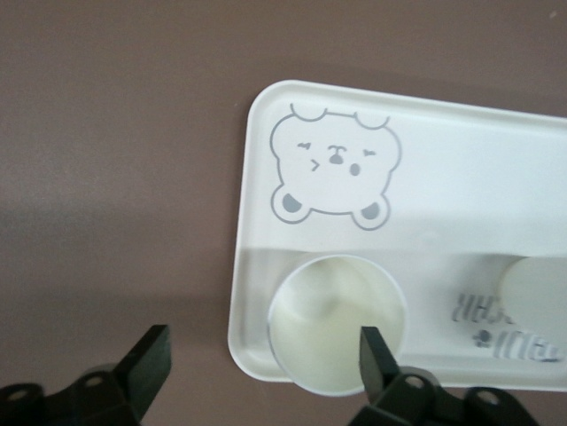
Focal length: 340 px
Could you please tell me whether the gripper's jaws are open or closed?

Open

Tell me how far into the scene the tray @ column 461, row 168 sits, measured from the camera. Use a full sentence.

The distance from the camera to the tray @ column 461, row 168 is 27.6 cm.

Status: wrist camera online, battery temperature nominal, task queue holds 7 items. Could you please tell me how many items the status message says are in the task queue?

The status message says there are 7 items in the task queue.

the depth at the point at column 289, row 373? Use a full sentence.

The distance from the camera to the point at column 289, row 373 is 18.0 cm.

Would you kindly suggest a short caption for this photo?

Robot gripper above a bear-print tray

How far away does the point at column 458, row 275 sit from the point where this was shot? Use a full sentence.

From the lens, the point at column 458, row 275 is about 27.8 cm away.

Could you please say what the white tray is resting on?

The white tray is resting on a plain brown surface.

